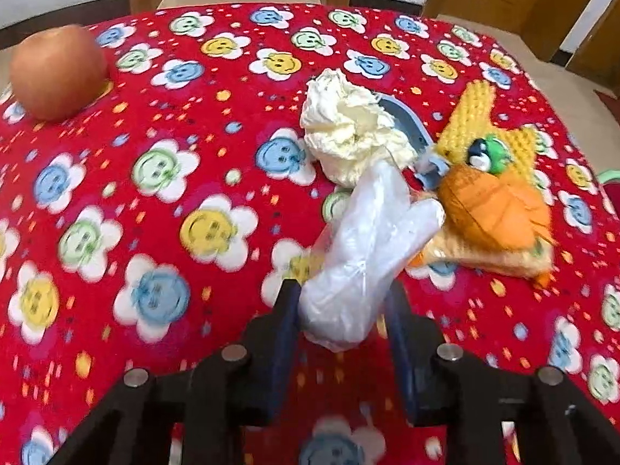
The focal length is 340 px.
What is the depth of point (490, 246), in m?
0.147
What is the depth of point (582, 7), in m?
1.292
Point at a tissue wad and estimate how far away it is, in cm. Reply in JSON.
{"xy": [351, 130], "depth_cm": 15.8}
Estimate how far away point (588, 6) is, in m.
1.300
